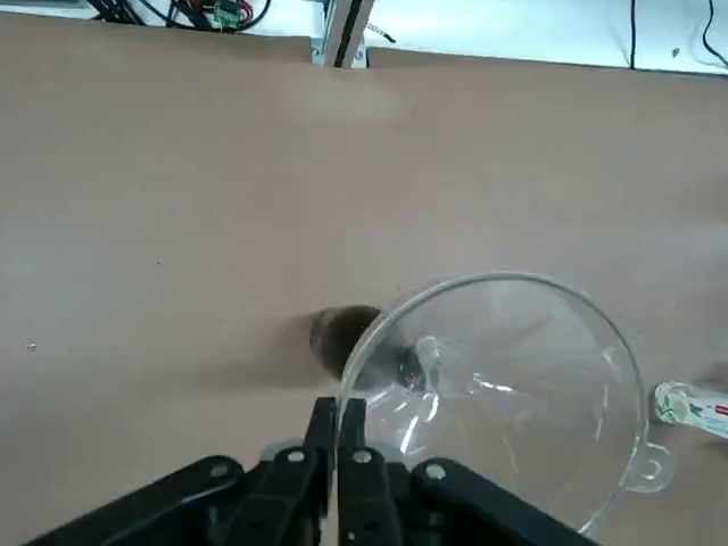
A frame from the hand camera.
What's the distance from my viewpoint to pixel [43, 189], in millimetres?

Depth: 512 mm.

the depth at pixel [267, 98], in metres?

I'd estimate 0.576 m.

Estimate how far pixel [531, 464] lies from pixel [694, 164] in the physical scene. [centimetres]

I get 75.5 cm.

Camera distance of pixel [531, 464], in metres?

Around 0.188 m.

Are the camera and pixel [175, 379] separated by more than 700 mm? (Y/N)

N

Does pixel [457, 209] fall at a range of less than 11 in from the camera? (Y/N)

N

